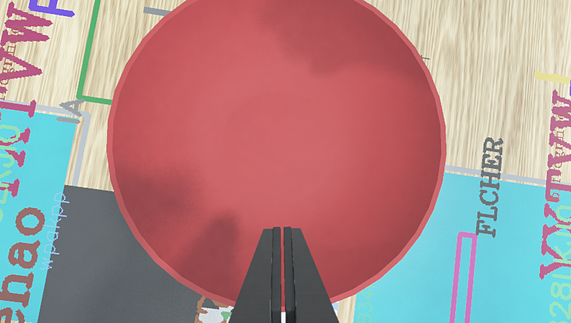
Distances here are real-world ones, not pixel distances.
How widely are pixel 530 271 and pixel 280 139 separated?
0.636 ft

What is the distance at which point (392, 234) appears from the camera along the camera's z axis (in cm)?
19.4

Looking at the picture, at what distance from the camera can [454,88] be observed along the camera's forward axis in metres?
0.24

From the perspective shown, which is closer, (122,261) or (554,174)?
(122,261)

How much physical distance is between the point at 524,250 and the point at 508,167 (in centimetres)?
5.8

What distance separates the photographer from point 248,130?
0.22 m

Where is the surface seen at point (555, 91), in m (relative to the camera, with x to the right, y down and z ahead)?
(0.194, -0.050, 0.244)

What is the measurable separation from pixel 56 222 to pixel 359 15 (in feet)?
0.74

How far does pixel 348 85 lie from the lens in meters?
0.22

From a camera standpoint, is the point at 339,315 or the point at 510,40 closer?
the point at 339,315

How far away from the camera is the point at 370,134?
222 mm

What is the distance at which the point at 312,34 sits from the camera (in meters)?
0.21

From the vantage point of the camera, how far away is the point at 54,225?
216 millimetres

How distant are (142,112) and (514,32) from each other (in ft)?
0.86

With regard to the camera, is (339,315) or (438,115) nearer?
(438,115)

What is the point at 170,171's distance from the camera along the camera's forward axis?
0.679 ft

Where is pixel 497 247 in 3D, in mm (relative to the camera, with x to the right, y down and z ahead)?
(145, 59, 232)

